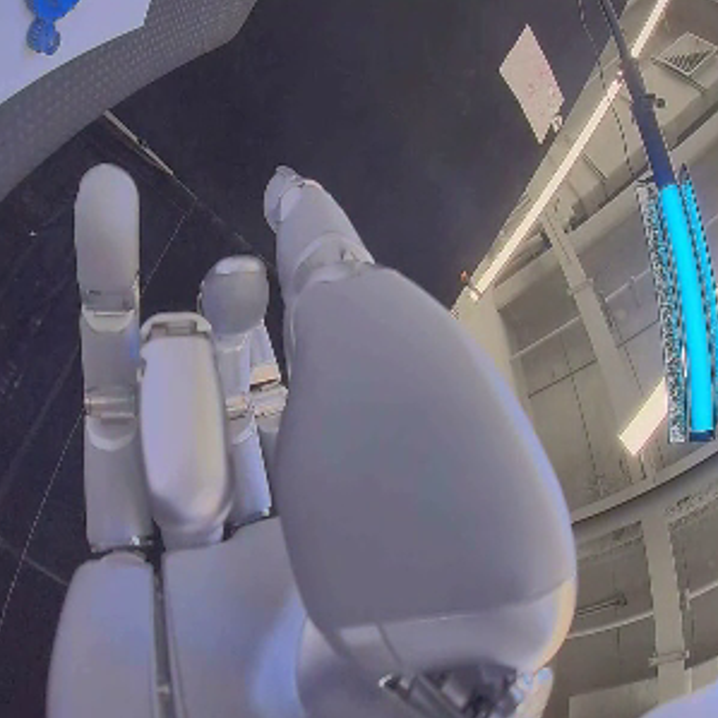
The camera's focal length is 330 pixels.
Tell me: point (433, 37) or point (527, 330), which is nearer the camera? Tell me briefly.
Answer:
Point (433, 37), I think.
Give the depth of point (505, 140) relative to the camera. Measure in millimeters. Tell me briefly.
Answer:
Somewhere near 1027 mm.
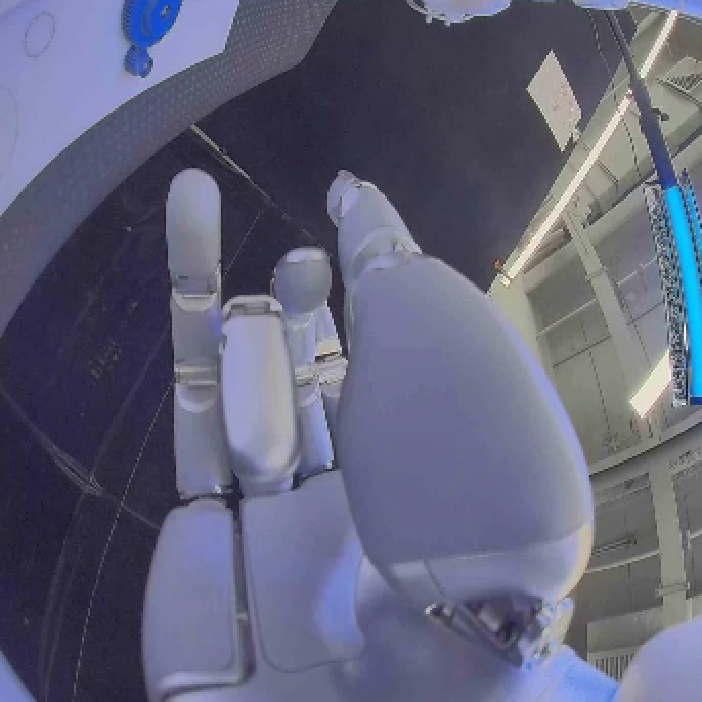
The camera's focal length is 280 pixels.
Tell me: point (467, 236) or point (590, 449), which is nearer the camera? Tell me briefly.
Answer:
Point (467, 236), I think.
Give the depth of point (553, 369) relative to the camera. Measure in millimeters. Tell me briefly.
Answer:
Somewhere near 2346 mm.
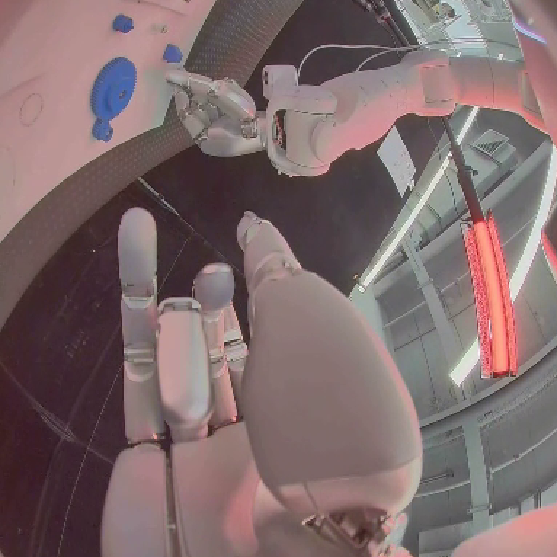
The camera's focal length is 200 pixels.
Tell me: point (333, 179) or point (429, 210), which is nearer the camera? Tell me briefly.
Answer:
Point (333, 179), I think.
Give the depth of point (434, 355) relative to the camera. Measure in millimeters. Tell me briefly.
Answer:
Somewhere near 2050 mm.
